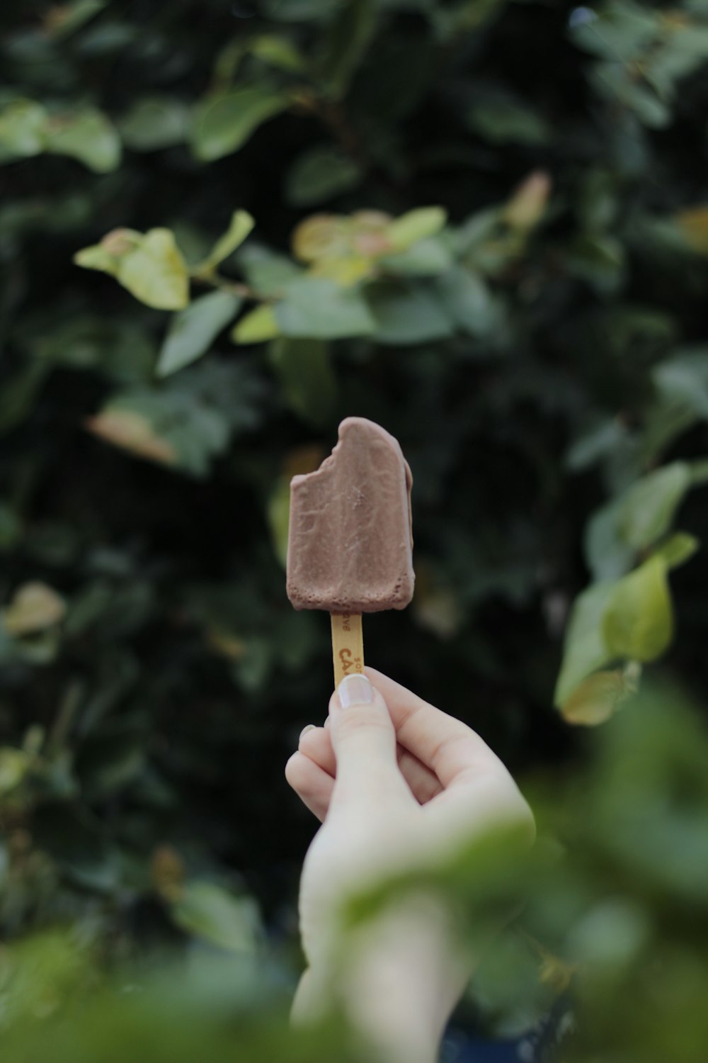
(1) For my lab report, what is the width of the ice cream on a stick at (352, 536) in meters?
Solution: approx. 0.045 meters
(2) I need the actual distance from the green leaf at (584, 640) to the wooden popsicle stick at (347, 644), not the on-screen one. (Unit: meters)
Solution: approx. 0.101 meters
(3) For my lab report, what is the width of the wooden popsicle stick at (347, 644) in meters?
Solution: approx. 0.011 meters
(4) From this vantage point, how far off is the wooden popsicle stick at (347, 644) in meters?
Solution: approx. 0.583 meters
